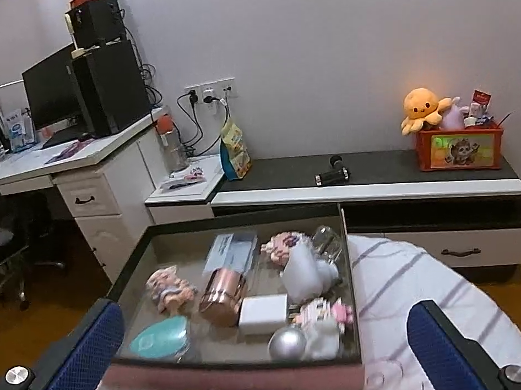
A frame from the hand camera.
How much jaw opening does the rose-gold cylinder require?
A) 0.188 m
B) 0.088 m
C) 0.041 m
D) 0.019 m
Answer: C)
